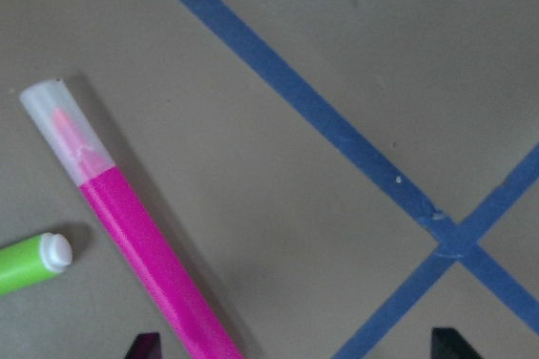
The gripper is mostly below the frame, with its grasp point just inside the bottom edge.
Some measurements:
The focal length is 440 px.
To aim the arm at the pink pen at <47, 100>, jog it 8.2 cm left and 8.6 cm up.
The pink pen at <47, 100> lies at roughly 14.5 cm from the camera.
